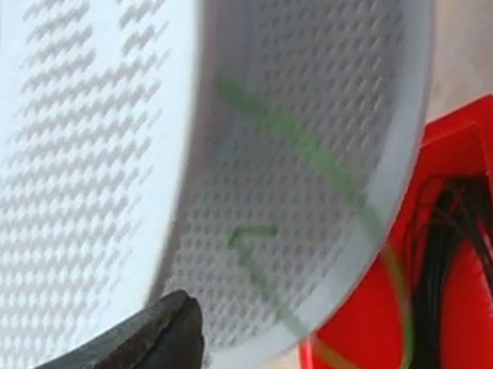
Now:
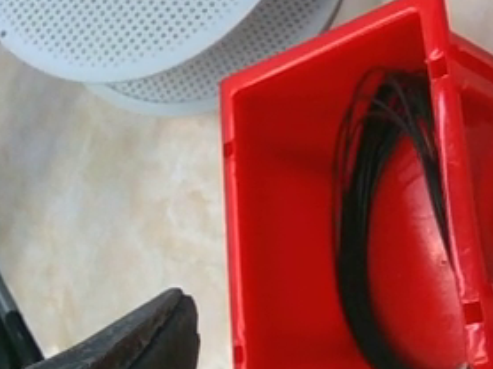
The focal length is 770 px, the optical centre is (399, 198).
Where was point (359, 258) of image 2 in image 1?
[431, 355]
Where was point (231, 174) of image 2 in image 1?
hidden
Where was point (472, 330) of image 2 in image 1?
out of view
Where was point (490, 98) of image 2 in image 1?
out of view
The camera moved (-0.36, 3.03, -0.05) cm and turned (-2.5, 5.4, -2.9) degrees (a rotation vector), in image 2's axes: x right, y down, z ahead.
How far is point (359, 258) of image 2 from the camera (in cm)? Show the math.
Same point in image 1: (431, 355)
Lens distortion: small
With the camera's turn undone = (431, 355) rotated by (2.5, -5.4, 2.9) degrees = (351, 320)
Shift in y = 320 - 258 = 62 px
Pixels from centre = 320 - 198 = 122 px
Depth = (focal length × move down - pixels from centre × move ahead) / shift = (770 × 3.03 - 122 × (-0.05)) / 62 = (2333.1 - (-6.1)) / 62 = 2339.2 / 62 = 37.7 cm
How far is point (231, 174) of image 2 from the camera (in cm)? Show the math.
Same point in image 1: hidden, so can't triangulate
Depth by eye ≈ 33.2 cm
